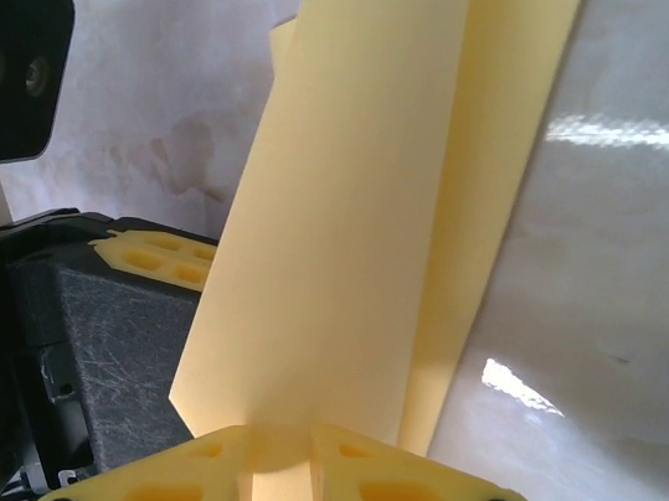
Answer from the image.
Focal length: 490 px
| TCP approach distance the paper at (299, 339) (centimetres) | 0.9 |
